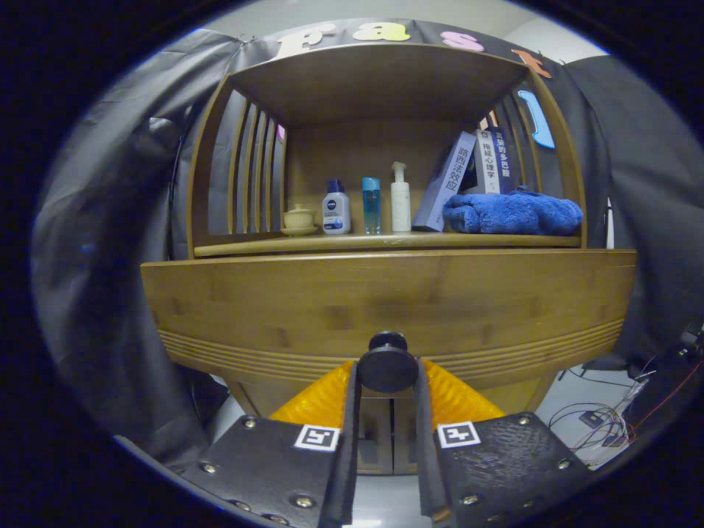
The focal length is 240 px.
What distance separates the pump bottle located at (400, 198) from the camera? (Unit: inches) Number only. 20.6
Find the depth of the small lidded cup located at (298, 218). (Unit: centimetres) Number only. 51.6
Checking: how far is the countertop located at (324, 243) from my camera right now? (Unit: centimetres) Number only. 25.7
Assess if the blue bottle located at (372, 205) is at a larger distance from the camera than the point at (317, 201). Nope
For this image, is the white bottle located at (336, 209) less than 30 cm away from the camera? Nope
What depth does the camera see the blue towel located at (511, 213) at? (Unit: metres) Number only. 0.226
